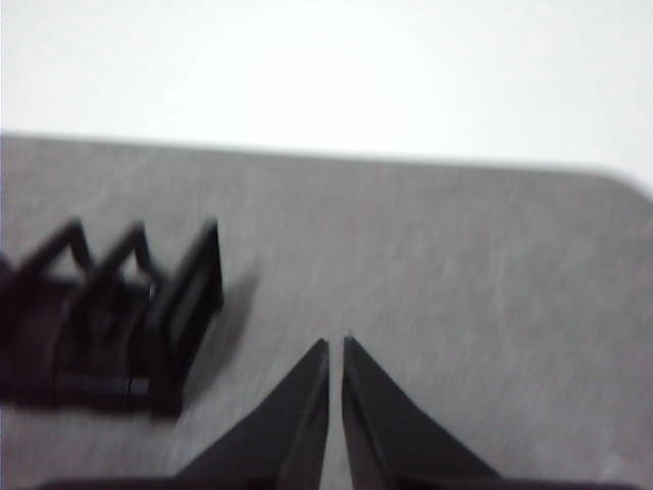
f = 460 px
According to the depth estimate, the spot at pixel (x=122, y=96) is 690 mm from the camera.
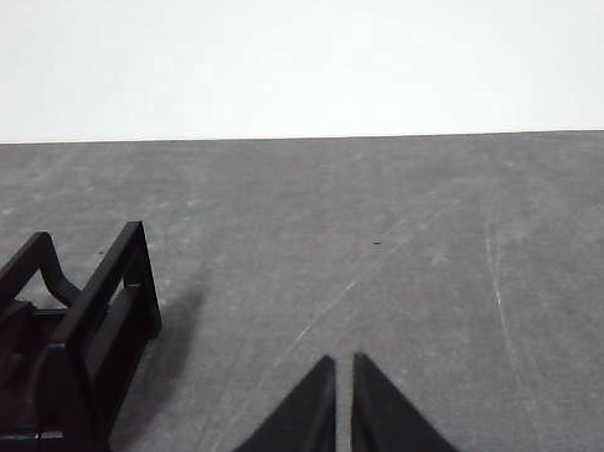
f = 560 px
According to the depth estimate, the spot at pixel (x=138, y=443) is 288 mm from the camera.
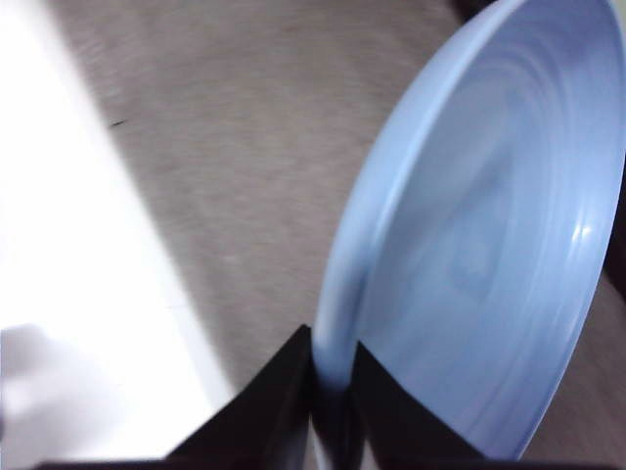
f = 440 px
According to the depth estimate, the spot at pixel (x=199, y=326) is 276 mm from the camera.
